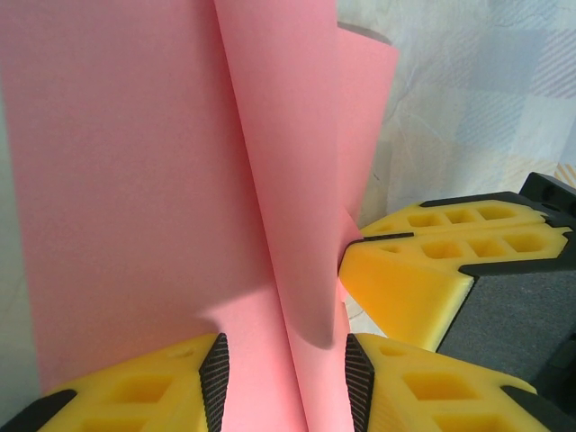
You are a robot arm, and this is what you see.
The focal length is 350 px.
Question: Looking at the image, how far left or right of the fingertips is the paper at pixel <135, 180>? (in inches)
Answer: left 1.1in

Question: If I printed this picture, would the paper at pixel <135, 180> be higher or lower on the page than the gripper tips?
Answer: higher

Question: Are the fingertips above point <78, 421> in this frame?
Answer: yes

